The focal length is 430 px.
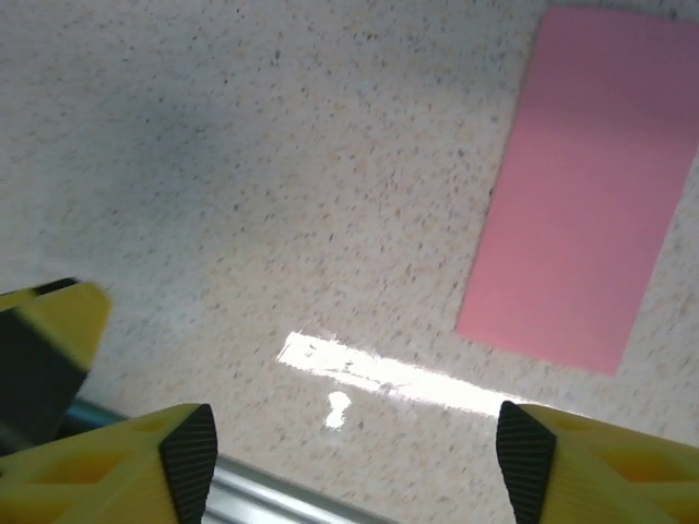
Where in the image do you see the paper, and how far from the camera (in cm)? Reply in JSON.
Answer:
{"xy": [585, 186], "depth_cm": 24.0}

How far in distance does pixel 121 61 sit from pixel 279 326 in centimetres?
22.7

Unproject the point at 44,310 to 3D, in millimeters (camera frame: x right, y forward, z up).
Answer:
(-117, 161, -17)

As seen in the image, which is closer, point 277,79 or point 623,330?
point 623,330

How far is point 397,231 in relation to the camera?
0.896 feet

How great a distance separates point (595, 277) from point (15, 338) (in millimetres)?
279

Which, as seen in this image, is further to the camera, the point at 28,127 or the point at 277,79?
the point at 28,127

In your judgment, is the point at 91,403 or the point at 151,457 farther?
the point at 91,403

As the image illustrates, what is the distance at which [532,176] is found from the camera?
0.247 m

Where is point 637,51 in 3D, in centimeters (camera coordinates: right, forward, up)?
(15.2, 22.5, 11.4)

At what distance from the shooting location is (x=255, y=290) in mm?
306

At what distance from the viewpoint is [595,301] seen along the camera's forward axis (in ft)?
0.810

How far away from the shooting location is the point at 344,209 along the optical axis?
28.1cm

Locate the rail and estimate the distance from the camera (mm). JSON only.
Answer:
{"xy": [284, 491], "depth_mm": 321}

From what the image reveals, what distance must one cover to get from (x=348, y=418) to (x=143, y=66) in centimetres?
29.3

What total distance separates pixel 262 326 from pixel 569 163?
224 millimetres

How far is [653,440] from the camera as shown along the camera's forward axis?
7.0cm

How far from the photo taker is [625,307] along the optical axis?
24.3 centimetres

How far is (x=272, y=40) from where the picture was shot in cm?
27.9
